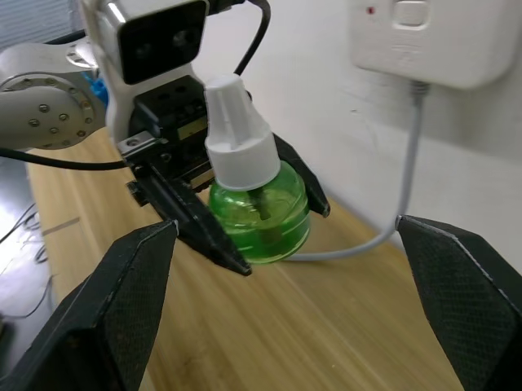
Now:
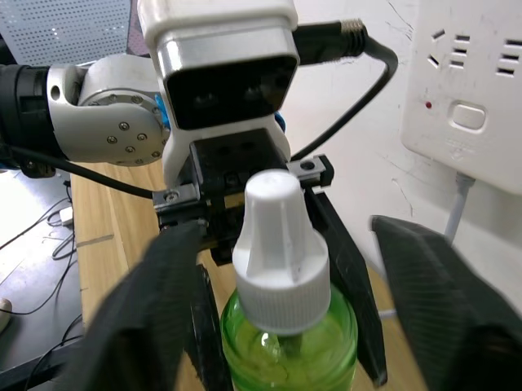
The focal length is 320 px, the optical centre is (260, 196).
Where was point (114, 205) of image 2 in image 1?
[77, 188]
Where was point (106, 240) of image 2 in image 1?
[72, 224]
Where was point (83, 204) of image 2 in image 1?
[44, 193]
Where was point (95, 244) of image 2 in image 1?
[61, 230]
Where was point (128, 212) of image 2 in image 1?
[92, 192]
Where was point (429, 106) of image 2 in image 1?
[371, 11]
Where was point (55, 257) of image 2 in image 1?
[38, 260]
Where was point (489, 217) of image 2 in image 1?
[448, 125]
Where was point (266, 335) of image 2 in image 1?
moved
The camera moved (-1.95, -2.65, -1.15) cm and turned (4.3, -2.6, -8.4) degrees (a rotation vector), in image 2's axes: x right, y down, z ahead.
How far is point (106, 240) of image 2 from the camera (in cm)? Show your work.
In image 1: (72, 224)
Lens distortion: small
With the camera's turn undone = (72, 224) rotated by (-4.3, 2.6, 8.4) degrees = (86, 221)
Disparity in x = 86 - 106 = -20 px
Pixels from centre = 86 - 260 = -174 px
Depth = (focal length × move right - pixels from centre × move ahead) / disparity = (320 × (-1.95) - (-174) × (-1.15)) / (-20) = (-624 - 200.1) / (-20) = -824.1 / (-20) = 41.2 cm
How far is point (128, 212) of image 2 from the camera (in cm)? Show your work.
In image 1: (92, 192)
Lens distortion: small
With the camera's turn undone = (92, 192) rotated by (-4.3, 2.6, 8.4) degrees = (111, 193)
Disparity in y = 193 - 212 = -19 px
Pixels from centre = 193 - 196 = -3 px
Depth = (focal length × move down - pixels from centre × move ahead) / disparity = (320 × (-2.65) - (-3) × (-1.15)) / (-19) = (-848 - 3.45) / (-19) = -851.45 / (-19) = 44.8 cm
